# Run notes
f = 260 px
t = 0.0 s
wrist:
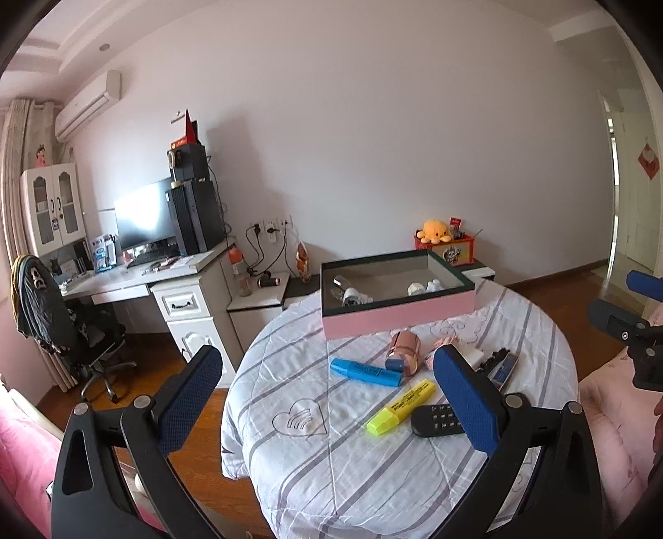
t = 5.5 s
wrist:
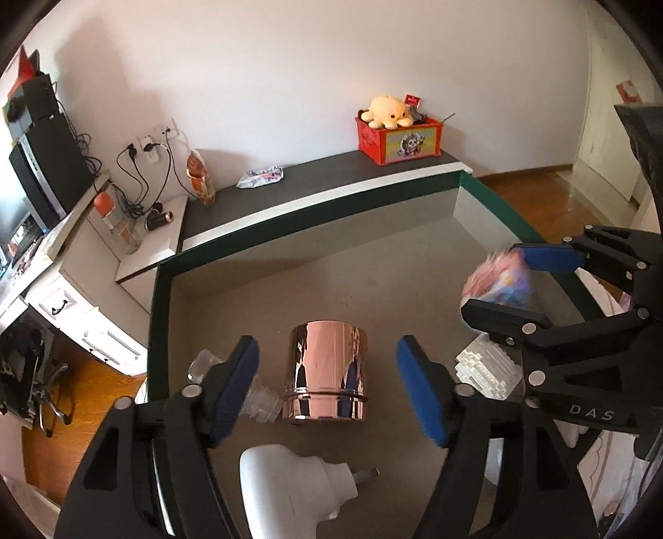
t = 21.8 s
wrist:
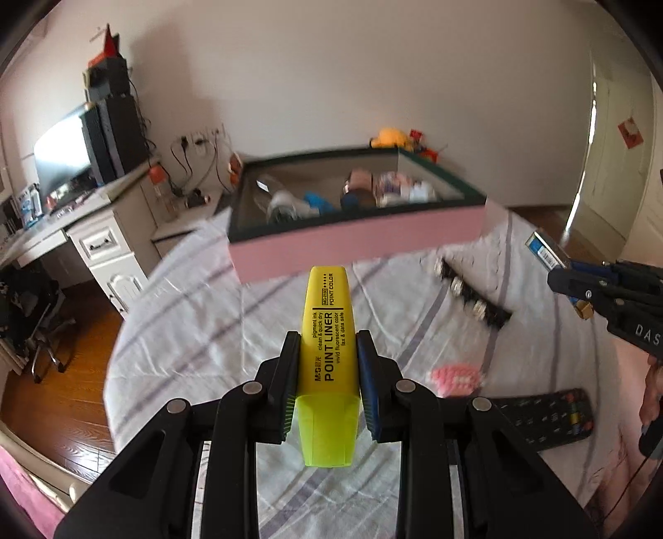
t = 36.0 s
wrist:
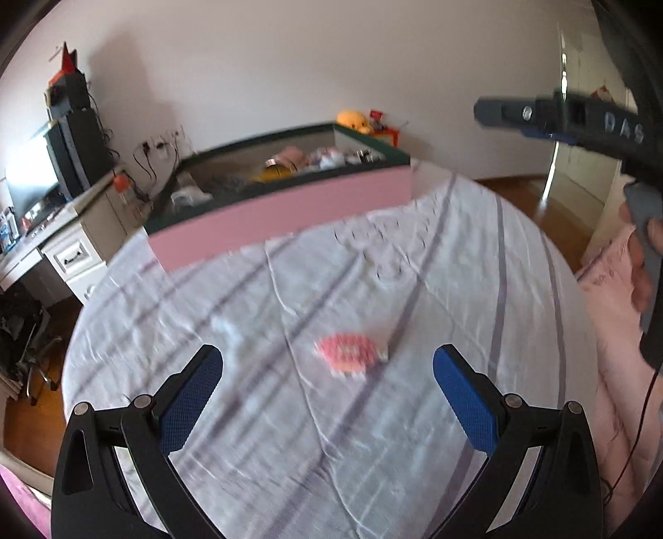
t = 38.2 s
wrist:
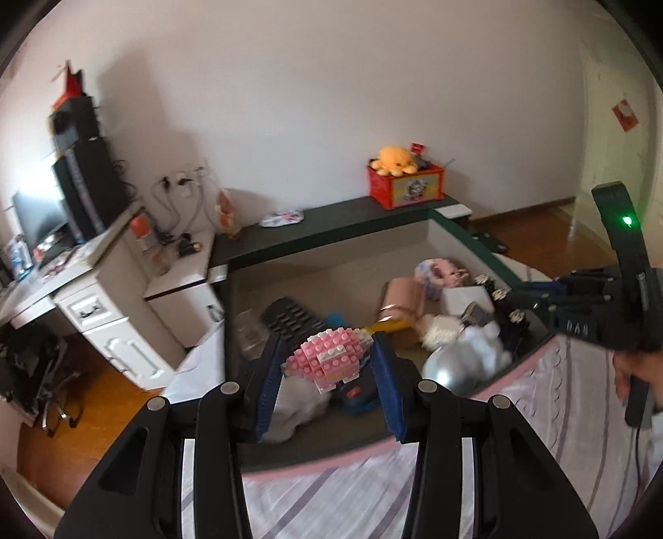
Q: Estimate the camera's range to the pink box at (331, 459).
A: roughly 0.13 m
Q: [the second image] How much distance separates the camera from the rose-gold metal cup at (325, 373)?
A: roughly 0.12 m
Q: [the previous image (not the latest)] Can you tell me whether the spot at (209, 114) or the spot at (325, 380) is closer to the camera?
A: the spot at (325, 380)
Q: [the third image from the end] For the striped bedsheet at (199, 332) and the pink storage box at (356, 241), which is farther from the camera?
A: the pink storage box
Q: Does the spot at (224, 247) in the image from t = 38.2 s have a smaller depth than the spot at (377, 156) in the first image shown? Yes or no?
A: yes
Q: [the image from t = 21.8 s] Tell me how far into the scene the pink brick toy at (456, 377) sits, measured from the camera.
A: roughly 0.13 m
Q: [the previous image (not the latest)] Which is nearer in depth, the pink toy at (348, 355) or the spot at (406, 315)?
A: the pink toy at (348, 355)
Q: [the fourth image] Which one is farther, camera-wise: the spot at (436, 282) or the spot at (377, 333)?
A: the spot at (436, 282)
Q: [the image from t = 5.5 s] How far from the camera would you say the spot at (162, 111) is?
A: roughly 0.68 m
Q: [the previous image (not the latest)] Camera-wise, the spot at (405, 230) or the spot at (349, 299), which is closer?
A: the spot at (349, 299)
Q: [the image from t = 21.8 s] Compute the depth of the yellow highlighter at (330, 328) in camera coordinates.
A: roughly 0.11 m
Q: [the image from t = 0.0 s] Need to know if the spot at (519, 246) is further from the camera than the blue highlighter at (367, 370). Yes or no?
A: yes
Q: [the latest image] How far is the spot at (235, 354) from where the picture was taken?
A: roughly 0.20 m
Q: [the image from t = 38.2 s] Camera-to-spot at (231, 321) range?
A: roughly 0.23 m
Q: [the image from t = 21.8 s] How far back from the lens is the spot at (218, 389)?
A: roughly 0.15 m
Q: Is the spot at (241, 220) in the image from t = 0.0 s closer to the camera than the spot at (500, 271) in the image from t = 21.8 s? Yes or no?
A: no
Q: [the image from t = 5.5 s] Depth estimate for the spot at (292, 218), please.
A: roughly 0.19 m
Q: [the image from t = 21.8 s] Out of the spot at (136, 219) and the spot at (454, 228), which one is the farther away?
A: the spot at (136, 219)
